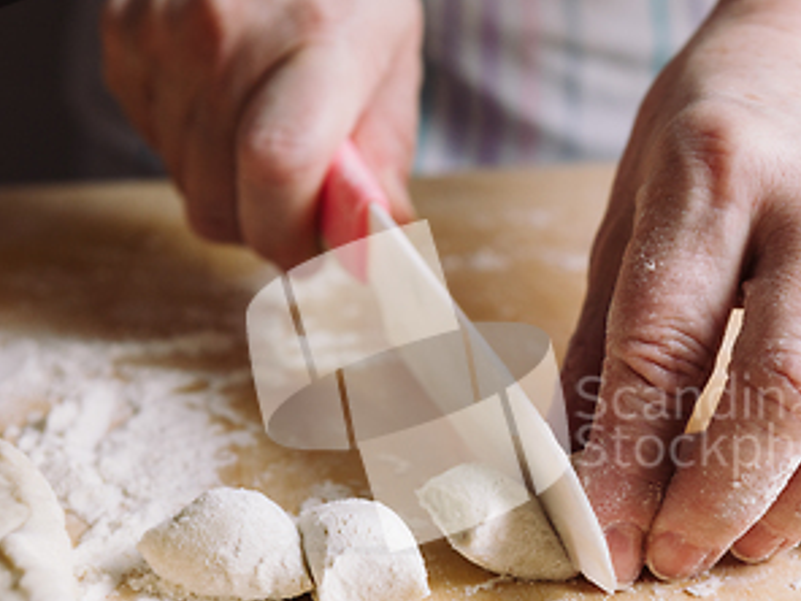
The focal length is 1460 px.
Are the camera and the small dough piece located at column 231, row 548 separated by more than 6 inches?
Yes.
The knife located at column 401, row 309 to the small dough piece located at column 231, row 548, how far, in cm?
About 9.9 centimeters.
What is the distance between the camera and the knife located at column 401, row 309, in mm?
About 393 millimeters.
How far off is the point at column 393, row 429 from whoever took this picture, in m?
About 0.393 meters.
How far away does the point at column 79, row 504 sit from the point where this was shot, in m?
About 0.355 meters.
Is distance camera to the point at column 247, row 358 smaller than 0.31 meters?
No.
